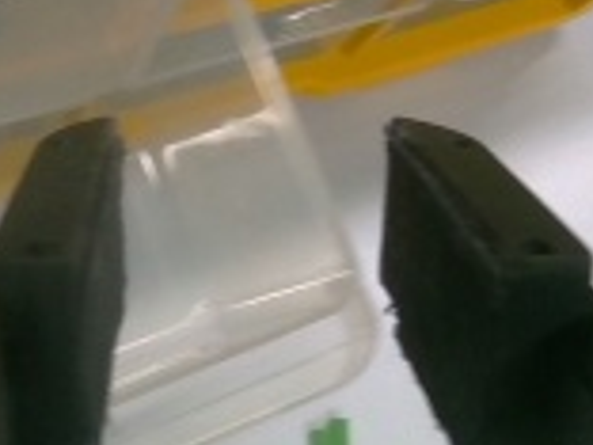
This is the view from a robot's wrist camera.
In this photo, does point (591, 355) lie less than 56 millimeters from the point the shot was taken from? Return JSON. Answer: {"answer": false}
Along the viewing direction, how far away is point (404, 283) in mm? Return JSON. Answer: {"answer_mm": 100}
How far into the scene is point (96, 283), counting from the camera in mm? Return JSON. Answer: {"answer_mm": 80}
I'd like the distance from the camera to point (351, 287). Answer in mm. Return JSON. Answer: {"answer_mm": 133}
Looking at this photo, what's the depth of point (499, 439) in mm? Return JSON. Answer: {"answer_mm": 84}
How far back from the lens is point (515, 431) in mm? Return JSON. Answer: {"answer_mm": 84}
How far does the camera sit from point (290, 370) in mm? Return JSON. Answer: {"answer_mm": 135}
